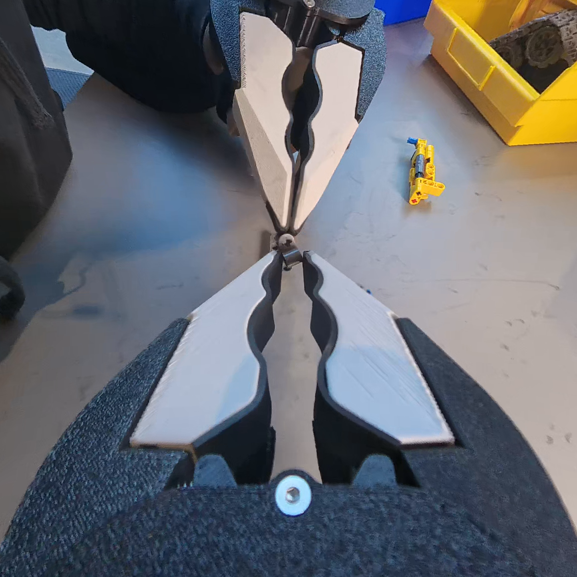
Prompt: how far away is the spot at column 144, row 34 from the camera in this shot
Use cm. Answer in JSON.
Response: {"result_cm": 26}

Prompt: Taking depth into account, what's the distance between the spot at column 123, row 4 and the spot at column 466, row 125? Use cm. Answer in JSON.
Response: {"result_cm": 33}

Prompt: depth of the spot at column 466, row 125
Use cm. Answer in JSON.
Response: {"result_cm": 33}

